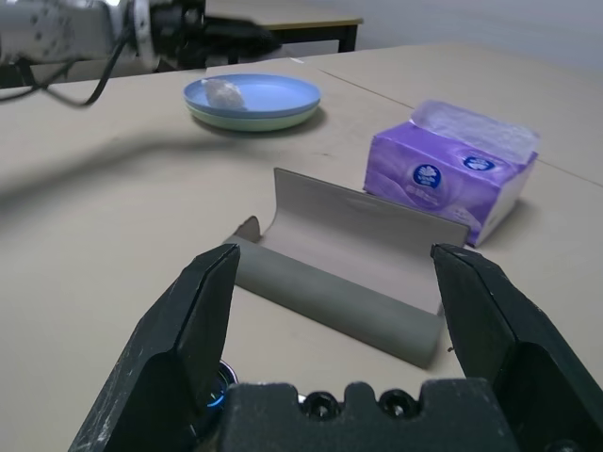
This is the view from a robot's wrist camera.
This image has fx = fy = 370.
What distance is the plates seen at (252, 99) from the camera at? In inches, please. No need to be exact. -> 22
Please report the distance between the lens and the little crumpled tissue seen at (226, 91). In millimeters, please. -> 468
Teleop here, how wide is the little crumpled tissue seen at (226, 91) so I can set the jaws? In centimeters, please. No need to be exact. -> 4
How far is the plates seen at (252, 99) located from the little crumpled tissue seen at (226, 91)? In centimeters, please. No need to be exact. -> 10
